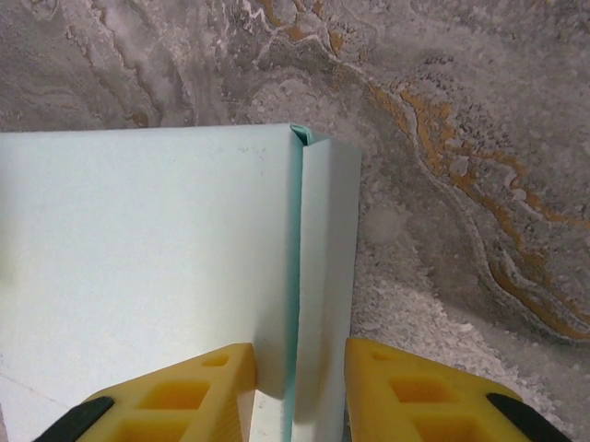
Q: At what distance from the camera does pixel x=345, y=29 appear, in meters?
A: Close to 0.113 meters.
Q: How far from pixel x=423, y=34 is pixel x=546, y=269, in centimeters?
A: 7.5 centimeters or so.
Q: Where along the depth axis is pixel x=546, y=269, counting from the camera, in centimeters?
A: About 9.7 centimeters.
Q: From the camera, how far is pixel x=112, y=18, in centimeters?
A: Roughly 15.7 centimeters from the viewpoint.
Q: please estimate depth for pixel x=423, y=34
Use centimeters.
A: 10.4 centimeters.
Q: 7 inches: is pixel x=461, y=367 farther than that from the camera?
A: no
